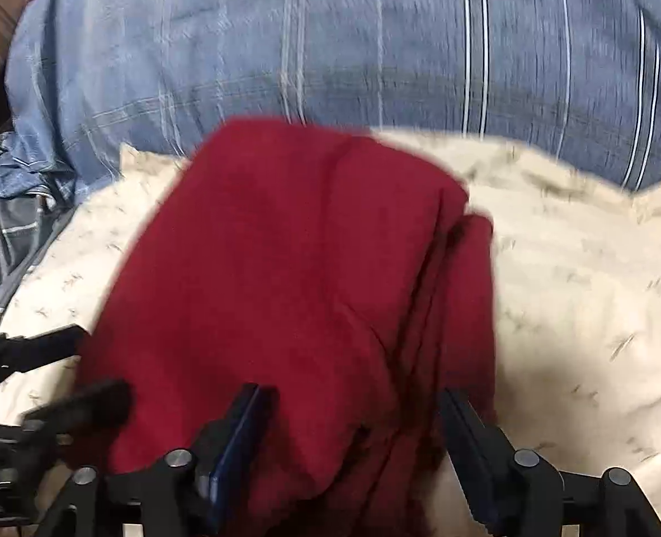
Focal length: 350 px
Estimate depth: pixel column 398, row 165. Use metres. It's about 0.174 metres away.
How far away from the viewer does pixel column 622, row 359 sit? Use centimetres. Pixel column 622, row 359 sits about 12.8 centimetres away.
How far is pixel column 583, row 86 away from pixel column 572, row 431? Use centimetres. 27.6 centimetres
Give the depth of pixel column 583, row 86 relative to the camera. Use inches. 8.1 inches.
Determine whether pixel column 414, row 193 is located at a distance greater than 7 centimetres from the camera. Yes.
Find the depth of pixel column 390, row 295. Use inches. About 5.3 inches.
